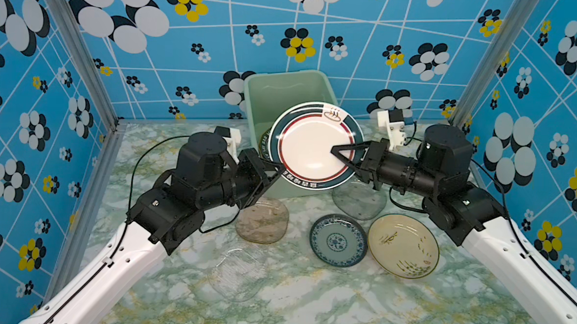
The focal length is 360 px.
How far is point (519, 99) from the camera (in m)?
0.98
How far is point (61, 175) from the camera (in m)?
0.95
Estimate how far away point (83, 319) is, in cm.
41.6
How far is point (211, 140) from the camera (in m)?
0.52
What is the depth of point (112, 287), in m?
0.44
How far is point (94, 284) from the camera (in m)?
0.43
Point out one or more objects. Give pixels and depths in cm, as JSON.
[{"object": "blue floral ceramic plate", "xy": [338, 240], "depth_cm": 95.3}, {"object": "beige ceramic plate", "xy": [402, 244], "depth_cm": 94.1}, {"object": "clear glass plate", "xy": [239, 274], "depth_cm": 90.0}]
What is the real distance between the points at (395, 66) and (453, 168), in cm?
65.2
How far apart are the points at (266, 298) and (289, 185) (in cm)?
35.8
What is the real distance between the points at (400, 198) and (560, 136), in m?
0.40
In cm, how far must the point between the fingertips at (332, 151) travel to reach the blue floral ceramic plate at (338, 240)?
35.4
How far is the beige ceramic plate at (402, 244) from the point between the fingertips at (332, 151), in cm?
41.5
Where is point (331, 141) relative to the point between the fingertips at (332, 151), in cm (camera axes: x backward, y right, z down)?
-0.8, -0.1, -1.9
